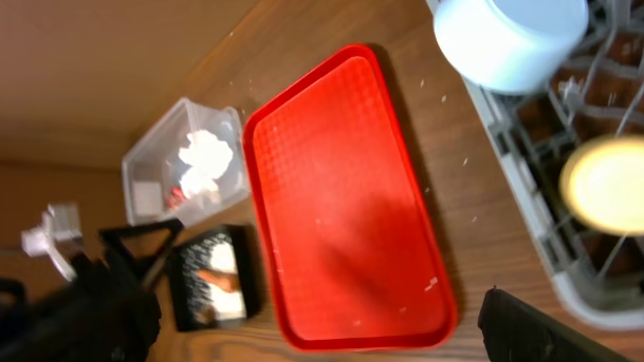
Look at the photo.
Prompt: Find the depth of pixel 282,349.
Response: Roughly 58 centimeters

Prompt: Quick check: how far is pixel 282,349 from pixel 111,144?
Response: Roughly 77 centimeters

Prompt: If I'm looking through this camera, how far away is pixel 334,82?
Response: Roughly 51 centimeters

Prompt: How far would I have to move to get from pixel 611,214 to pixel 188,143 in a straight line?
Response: Roughly 72 centimeters

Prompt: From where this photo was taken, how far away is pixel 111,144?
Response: Roughly 97 centimeters

